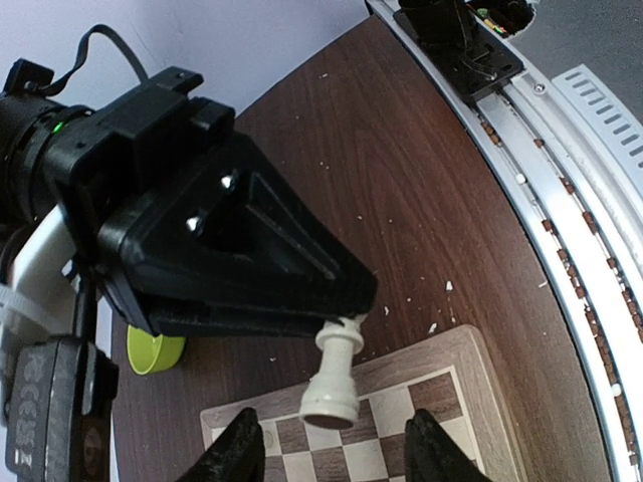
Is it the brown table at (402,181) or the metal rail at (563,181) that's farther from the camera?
The brown table is further.

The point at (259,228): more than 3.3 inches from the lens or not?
yes

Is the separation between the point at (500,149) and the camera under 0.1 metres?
no

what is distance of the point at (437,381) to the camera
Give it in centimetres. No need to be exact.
Depth: 20 centimetres.

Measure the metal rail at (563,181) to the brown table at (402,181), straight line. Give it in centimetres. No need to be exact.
It's about 14 centimetres.

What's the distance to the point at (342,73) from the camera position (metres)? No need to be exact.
Somewhere near 0.39 metres.

